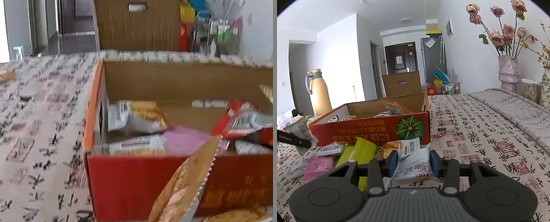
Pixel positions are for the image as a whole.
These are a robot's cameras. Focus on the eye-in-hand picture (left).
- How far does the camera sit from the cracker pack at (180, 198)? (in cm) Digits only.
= 10.0
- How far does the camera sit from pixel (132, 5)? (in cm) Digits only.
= 115.7
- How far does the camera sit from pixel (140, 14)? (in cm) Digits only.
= 117.1
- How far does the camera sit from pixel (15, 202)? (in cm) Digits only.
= 23.8
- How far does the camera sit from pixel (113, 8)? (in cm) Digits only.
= 112.8
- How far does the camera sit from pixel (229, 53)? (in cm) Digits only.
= 213.4
